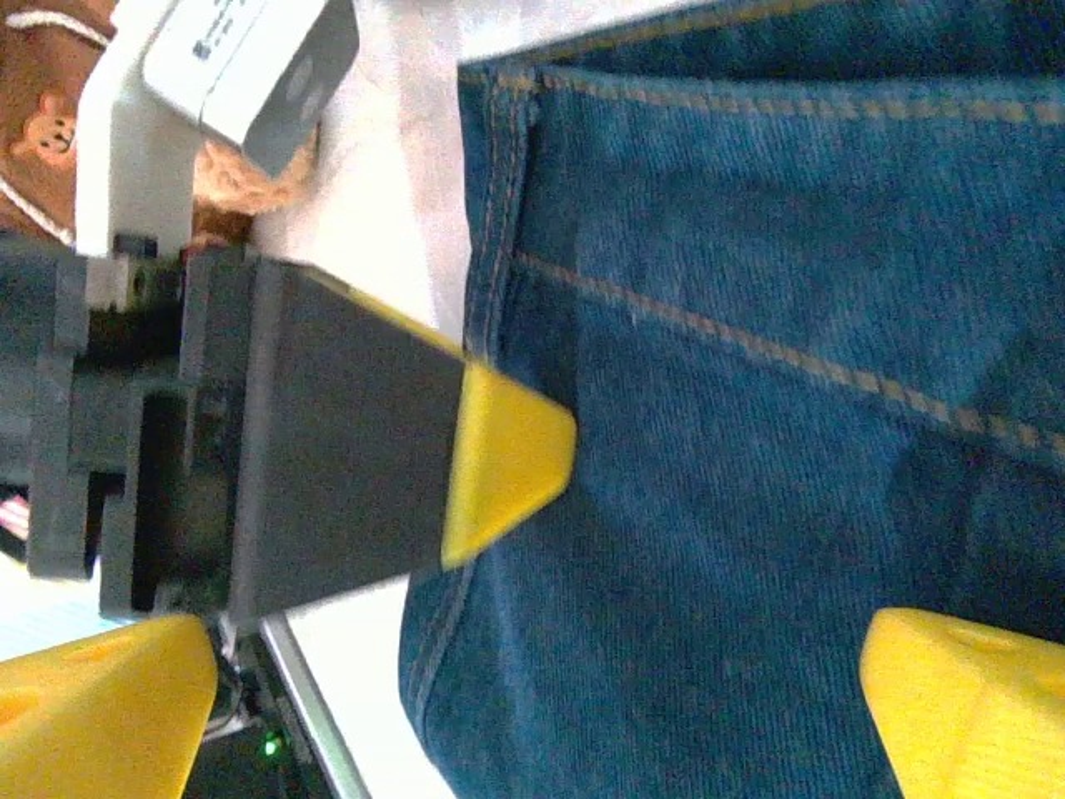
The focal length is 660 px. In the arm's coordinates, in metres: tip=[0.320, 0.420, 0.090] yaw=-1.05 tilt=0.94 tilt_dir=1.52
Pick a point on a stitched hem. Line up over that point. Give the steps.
Stitched hem: pixel (962, 420)
Going straight down, the gripper lands at: (707, 589)
Offset right in the picture ≈ 0.042 m
Offset up in the picture ≈ 0.031 m
Picture right, in the arm's axes = (cos(yaw), sin(yaw)) = (cos(-1.05), sin(-1.05)) = (0.498, -0.867)
Picture up, in the arm's axes = (-sin(yaw), cos(yaw)) = (0.867, 0.498)
Move = offset right × picture right + offset up × picture up = 0.042 × (0.498, -0.867) + 0.031 × (0.867, 0.498) = (0.048, -0.021) m
Target = tip + move = (0.320, 0.420) + (0.048, -0.021) = (0.368, 0.399) m
Length of the move = √(0.048² + (-0.021)²) = 0.052 m
Lined up before the move (within 0.02 m)? 0.052 ≥ 0.02, so no
